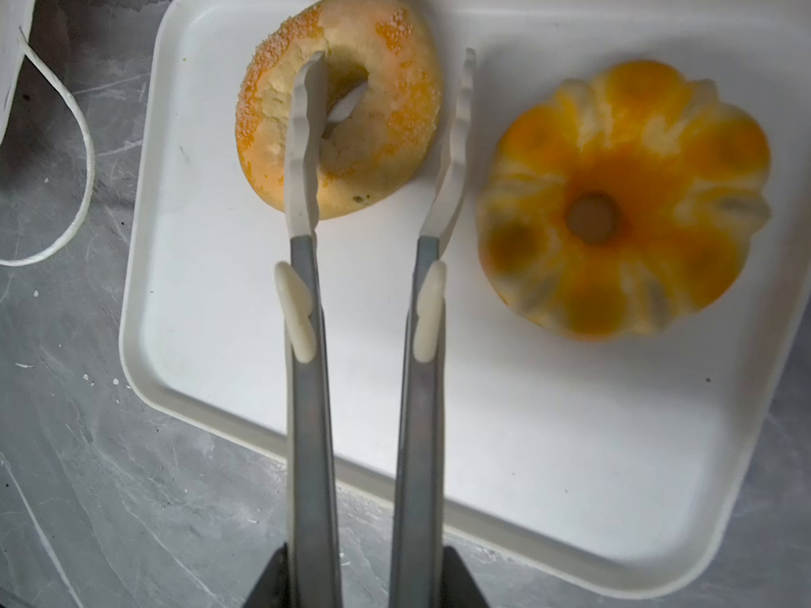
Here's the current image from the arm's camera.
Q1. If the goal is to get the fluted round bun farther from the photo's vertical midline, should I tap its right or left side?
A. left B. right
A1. A. left

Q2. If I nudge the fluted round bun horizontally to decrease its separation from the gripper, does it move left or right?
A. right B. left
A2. B. left

